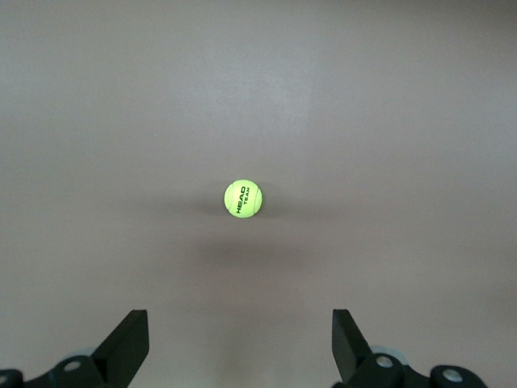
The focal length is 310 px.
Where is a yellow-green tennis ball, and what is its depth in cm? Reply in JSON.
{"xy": [243, 196], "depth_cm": 52.2}
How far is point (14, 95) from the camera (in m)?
0.546
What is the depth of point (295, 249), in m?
0.604
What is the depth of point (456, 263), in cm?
61.2
